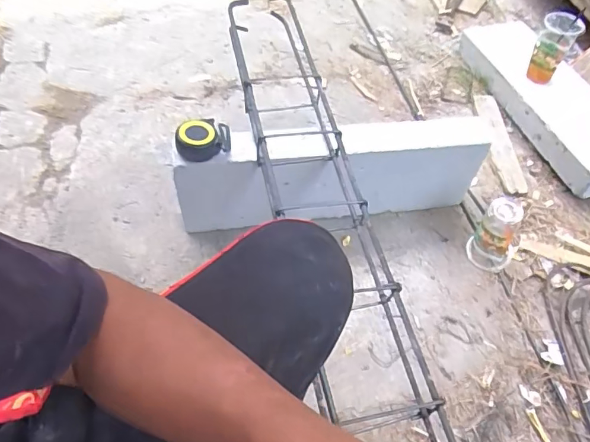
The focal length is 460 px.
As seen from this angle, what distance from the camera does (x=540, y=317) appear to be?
873mm

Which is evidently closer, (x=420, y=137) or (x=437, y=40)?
(x=420, y=137)

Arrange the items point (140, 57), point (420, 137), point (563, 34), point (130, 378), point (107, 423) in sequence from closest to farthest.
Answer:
point (130, 378) → point (107, 423) → point (420, 137) → point (563, 34) → point (140, 57)

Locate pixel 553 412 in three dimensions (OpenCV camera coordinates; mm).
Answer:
(447, 330, 777)

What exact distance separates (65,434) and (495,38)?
145.7 cm

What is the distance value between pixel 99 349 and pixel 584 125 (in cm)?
120.1

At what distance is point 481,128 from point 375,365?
0.502m

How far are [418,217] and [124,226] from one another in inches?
24.62

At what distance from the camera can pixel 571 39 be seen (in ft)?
3.559

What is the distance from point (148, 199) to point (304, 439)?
0.806m

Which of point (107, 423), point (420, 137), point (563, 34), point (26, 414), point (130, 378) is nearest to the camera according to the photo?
point (130, 378)

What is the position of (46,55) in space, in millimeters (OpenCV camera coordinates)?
(-647, -431, 1244)

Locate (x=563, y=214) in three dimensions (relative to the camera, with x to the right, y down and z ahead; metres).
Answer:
(0.620, -0.014, 1.040)

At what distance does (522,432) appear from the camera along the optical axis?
0.754 metres

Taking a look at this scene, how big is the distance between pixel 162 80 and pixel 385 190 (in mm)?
674

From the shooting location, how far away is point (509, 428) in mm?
762

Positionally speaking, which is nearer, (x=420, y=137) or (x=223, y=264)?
(x=223, y=264)

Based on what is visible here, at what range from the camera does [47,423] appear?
0.379 metres

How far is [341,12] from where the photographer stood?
147.6 centimetres

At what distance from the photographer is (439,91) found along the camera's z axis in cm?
125.9

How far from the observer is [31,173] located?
1033 mm

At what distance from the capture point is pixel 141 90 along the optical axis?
1203mm
